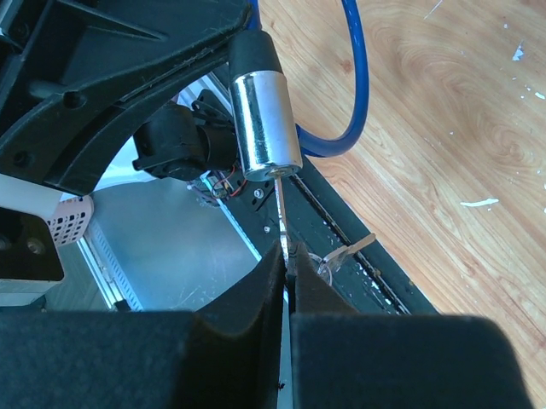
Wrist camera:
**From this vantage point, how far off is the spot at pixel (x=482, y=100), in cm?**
From the viewpoint of this photo, the spot at pixel (x=482, y=100) is 32.7 cm away.

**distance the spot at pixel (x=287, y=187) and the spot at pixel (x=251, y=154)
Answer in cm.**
The segment joining the spot at pixel (x=287, y=187) and the spot at pixel (x=251, y=154) has a length of 34.8 cm.

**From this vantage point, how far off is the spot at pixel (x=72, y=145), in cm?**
In camera coordinates, the spot at pixel (x=72, y=145) has a depth of 17.8 cm.

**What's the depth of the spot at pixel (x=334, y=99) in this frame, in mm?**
Measured from the camera, the spot at pixel (x=334, y=99) is 430 mm away.

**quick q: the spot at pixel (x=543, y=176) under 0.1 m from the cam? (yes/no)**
No.

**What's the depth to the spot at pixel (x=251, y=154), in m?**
Looking through the camera, the spot at pixel (x=251, y=154) is about 0.146 m away.

